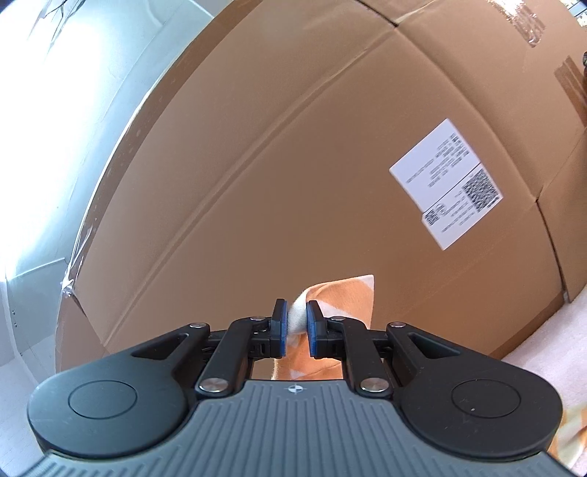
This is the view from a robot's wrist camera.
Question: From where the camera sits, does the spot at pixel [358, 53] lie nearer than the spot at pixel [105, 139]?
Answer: yes

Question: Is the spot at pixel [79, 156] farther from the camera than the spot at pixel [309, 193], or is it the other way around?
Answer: Probably the spot at pixel [79, 156].

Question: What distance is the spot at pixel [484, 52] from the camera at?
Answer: 17.2 centimetres, roughly.

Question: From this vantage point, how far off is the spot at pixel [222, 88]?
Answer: Close to 24.1 centimetres.

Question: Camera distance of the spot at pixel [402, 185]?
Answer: The camera is 22.5 centimetres from the spot at pixel [402, 185].

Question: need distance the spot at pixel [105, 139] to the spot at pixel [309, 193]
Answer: About 154.7 centimetres, straight-line.

